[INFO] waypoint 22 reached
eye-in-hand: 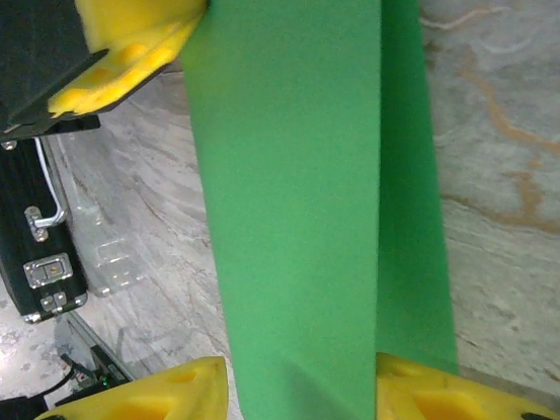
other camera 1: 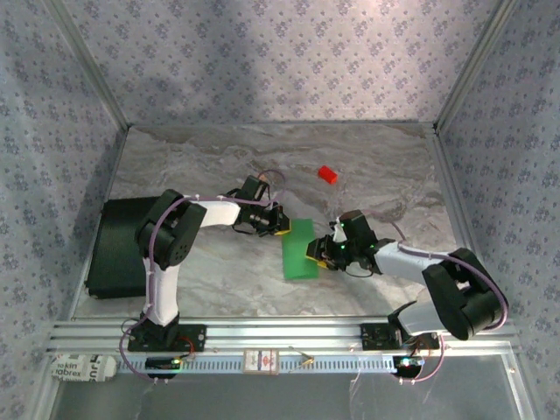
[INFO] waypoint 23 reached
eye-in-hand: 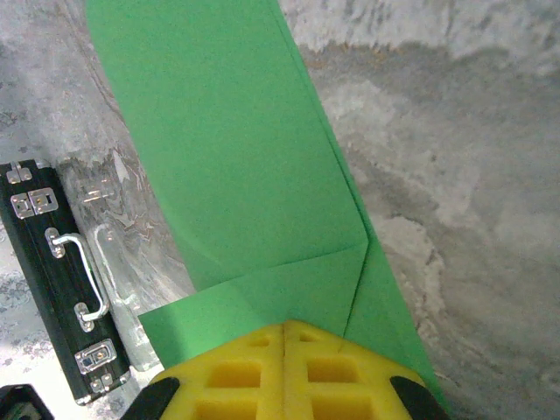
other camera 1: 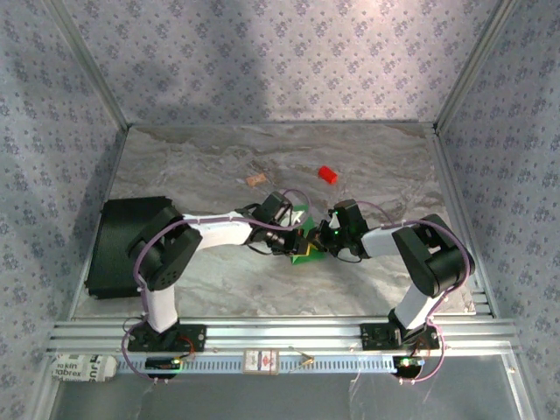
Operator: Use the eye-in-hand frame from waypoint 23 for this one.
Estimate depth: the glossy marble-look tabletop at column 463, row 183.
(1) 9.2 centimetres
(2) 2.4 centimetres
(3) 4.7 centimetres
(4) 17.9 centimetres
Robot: (3) 4.7 centimetres
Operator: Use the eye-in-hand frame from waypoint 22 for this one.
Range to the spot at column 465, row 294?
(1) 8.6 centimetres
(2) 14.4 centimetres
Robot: (1) 8.6 centimetres
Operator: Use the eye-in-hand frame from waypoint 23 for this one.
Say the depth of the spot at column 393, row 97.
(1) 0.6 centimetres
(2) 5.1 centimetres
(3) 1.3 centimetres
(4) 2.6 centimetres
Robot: (2) 5.1 centimetres
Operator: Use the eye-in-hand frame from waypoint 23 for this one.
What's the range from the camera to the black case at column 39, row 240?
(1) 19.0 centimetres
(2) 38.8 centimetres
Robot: (2) 38.8 centimetres
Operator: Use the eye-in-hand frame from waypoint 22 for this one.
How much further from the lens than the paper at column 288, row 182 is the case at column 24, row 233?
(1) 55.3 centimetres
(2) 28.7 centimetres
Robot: (2) 28.7 centimetres
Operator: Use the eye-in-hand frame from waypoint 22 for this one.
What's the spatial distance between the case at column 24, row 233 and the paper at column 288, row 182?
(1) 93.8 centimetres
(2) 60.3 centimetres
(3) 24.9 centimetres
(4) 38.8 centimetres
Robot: (4) 38.8 centimetres
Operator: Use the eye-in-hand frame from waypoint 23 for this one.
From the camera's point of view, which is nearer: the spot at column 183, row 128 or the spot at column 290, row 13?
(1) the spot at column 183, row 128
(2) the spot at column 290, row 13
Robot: (2) the spot at column 290, row 13
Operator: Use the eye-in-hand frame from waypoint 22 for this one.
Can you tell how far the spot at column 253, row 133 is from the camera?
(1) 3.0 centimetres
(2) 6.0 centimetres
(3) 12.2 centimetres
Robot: (3) 12.2 centimetres
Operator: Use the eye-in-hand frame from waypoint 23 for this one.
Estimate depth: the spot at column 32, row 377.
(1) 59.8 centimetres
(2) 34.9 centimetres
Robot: (1) 59.8 centimetres
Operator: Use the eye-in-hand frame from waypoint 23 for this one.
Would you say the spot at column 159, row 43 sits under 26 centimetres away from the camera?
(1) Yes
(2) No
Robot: (1) Yes
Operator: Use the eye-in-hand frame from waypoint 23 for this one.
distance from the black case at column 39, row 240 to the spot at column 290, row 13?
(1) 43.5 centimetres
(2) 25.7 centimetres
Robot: (1) 43.5 centimetres
